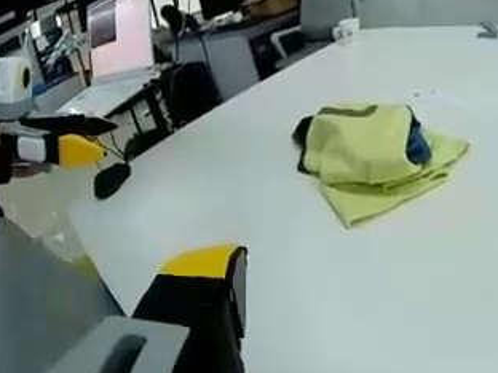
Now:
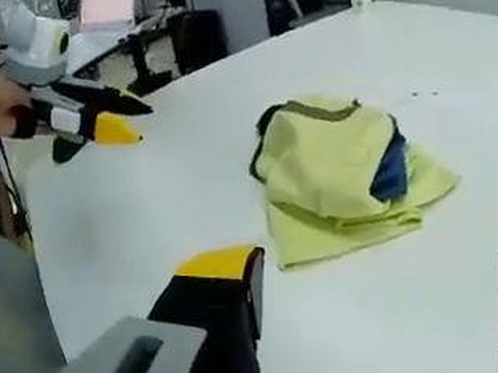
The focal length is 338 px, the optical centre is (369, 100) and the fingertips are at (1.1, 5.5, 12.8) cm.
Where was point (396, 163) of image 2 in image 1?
[418, 139]
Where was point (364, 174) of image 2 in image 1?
[399, 145]
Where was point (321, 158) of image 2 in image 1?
[362, 141]
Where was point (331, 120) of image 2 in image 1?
[360, 116]
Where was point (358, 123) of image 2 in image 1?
[383, 113]
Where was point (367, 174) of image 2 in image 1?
[401, 145]
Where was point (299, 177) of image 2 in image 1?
[348, 158]
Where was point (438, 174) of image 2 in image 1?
[451, 143]
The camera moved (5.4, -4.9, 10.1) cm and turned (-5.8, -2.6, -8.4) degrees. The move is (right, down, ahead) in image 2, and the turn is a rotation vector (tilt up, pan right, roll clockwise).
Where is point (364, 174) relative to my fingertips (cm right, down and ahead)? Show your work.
In image 1: (399, 145)
Lens distortion: small
Without the rotation = (399, 145) rotated by (5.8, 2.6, 8.4) degrees = (410, 116)
Parallax in y = 116 - 174 = -58 px
Pixels from centre = 116 - 100 = 16 px
Depth = (focal length × move down - pixels from centre × move ahead) / parallax = (338 × (-4.9) - 16 × 10.1) / (-58) = (-1656.2 - 161.6) / (-58) = -1817.8 / (-58) = 31.3 cm
Right of the camera = (x - centre x) × depth / focal length = (364 - 369) × 31.3 / 338 = -0.5 cm
Down from the camera = (y - centre y) × depth / focal length = (174 - 100) × 31.3 / 338 = 6.9 cm
From the fingertips = (right, down, depth) - fingertips = (-0.5, 6.9, 31.3) - (1.1, 5.5, 12.8) = (-1.6, 1.4, 18.5) cm
Would the fingertips close on that exact spot? no
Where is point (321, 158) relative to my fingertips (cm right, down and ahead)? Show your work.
In image 1: (362, 141)
Lens distortion: small
Without the rotation = (362, 141) rotated by (5.8, 2.6, 8.4) degrees = (374, 106)
Parallax in x = 374 - 321 = 53 px
Pixels from centre = 374 - 369 = 5 px
Depth = (focal length × move right - pixels from centre × move ahead) / parallax = (338 × 5.4 - 5 × 10.1) / 53 = (1825.2 - 50.5) / 53 = 1774.7 / 53 = 33.5 cm
Right of the camera = (x - centre x) × depth / focal length = (321 - 369) × 33.5 / 338 = -4.8 cm
Down from the camera = (y - centre y) × depth / focal length = (158 - 100) × 33.5 / 338 = 5.7 cm
From the fingertips = (right, down, depth) - fingertips = (-4.8, 5.7, 33.5) - (1.1, 5.5, 12.8) = (-5.9, 0.2, 20.7) cm
Would the fingertips close on that exact spot? no
